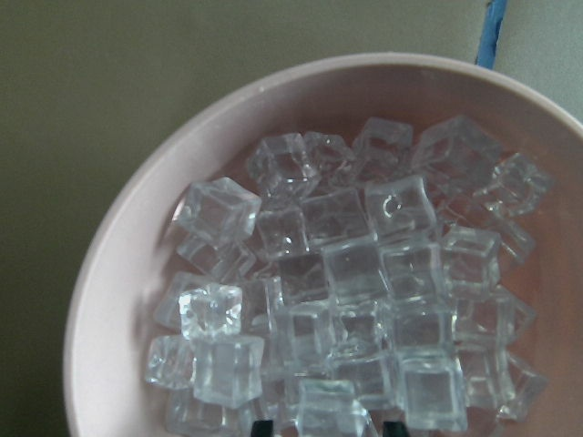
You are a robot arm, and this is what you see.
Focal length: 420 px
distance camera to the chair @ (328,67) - not found
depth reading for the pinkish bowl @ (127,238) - 138 millimetres
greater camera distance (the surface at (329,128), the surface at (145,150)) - the surface at (145,150)
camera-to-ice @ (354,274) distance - 170 millimetres
